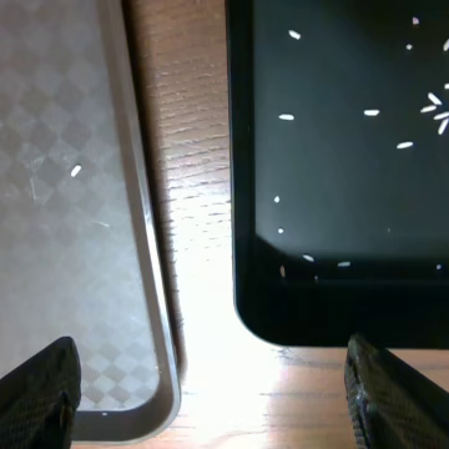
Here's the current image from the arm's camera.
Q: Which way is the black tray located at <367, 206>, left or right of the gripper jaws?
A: right
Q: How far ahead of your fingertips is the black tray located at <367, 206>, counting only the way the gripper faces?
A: 11.1 cm
